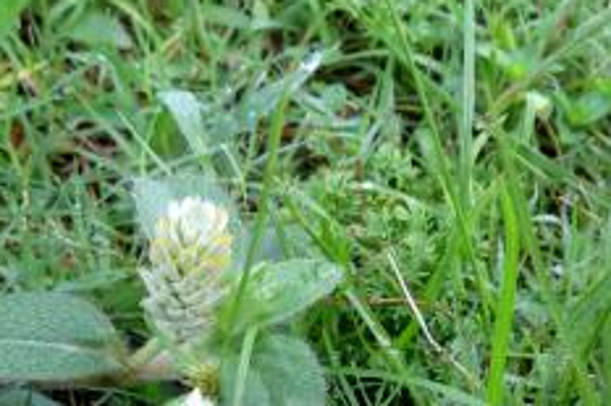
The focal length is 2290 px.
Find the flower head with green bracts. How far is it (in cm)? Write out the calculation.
Pixel: (187, 271)
Opposite edges: (179, 344), (200, 197)
Apparent size = sqrt((200 - 179)**2 + (344 - 197)**2) = 148 px
True size ~ 2.2 cm
Distance = focal length * true size / apparent size = 2290 * 2.2 / 148 = 34.0 cm
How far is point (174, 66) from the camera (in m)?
0.442
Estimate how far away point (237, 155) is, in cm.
42.6
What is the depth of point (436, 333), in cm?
39.7
